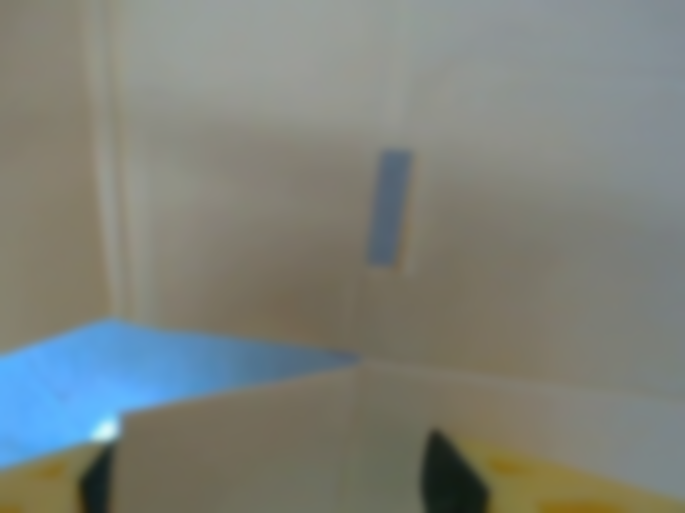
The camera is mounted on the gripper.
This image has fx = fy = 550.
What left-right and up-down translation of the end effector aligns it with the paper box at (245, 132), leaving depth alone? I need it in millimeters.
5 mm left and 52 mm up.
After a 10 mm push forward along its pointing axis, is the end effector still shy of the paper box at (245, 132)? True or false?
True.
